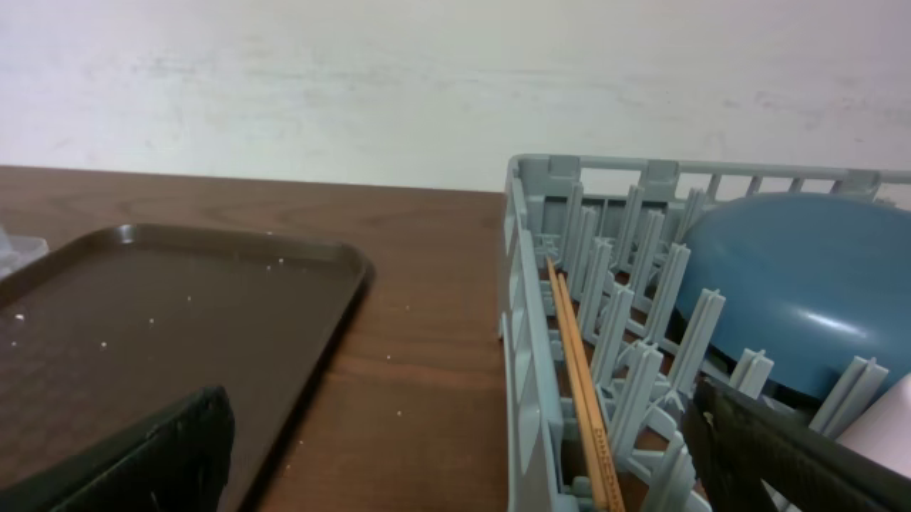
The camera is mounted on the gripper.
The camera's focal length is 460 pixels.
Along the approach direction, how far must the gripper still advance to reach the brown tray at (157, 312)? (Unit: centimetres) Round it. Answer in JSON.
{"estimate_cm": 25}

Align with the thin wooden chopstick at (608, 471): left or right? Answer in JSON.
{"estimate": "right"}

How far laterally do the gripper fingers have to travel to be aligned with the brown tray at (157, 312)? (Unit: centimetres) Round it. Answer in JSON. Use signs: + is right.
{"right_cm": -25}

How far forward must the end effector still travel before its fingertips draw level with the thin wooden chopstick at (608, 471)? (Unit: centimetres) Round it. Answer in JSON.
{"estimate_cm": 10}

